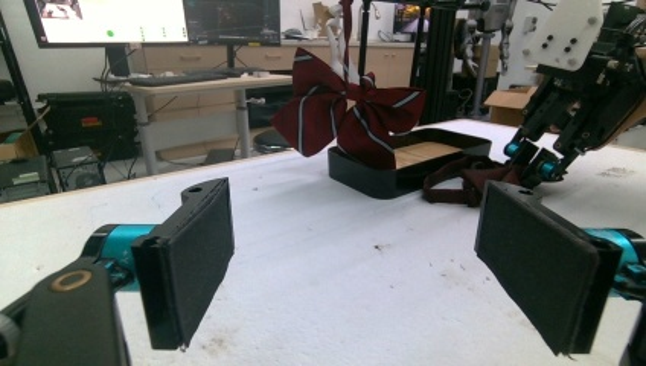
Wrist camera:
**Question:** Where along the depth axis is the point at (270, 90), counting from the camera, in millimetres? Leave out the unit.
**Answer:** 2689

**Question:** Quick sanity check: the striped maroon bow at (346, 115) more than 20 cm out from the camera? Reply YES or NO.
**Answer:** YES

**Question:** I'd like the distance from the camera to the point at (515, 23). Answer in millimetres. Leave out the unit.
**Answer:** 3750

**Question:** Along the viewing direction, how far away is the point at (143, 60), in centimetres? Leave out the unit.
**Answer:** 213.7

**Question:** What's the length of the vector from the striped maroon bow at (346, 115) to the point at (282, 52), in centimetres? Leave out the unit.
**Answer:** 252.1

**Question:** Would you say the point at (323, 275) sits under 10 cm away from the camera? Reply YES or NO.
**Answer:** NO

